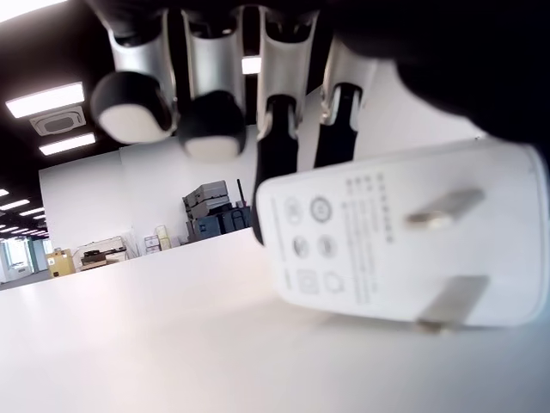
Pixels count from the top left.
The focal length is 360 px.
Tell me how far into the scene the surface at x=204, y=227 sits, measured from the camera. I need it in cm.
Estimated at 472.5 cm.
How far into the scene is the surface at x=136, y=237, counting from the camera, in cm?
610.3 cm from the camera.
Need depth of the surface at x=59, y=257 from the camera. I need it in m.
5.183 m.
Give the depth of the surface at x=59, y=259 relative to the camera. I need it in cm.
Roughly 518.5 cm from the viewpoint.
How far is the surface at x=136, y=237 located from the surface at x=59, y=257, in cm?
Straight line: 151.5 cm.
